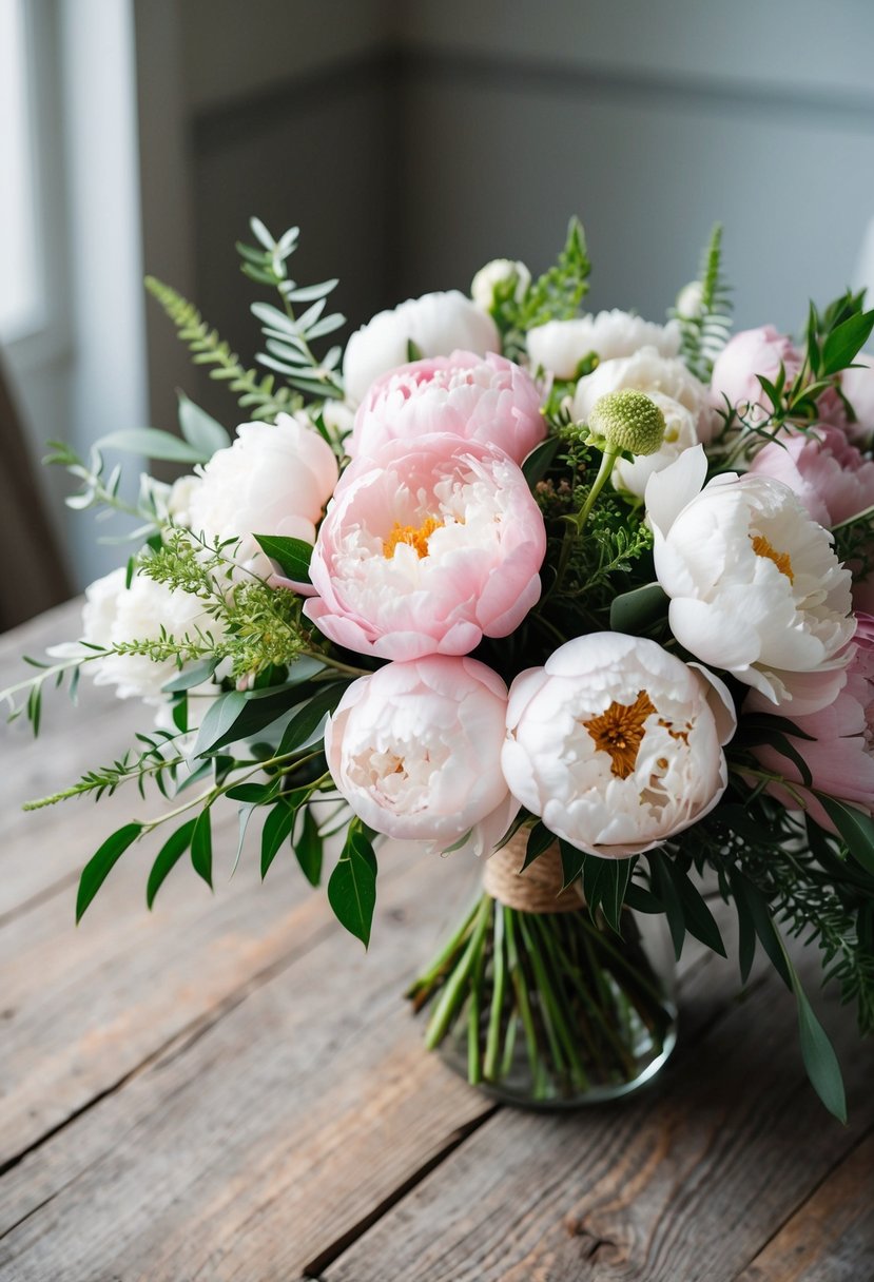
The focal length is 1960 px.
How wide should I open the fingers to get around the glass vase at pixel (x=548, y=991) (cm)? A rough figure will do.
approximately 11 cm
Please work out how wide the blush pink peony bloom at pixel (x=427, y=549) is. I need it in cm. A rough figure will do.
approximately 11 cm
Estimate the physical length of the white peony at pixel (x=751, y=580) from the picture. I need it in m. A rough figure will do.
approximately 0.12 m
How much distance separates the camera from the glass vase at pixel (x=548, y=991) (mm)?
approximately 1053 mm
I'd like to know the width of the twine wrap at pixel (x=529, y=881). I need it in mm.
approximately 56 mm
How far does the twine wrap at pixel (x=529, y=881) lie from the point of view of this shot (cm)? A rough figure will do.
approximately 103 cm
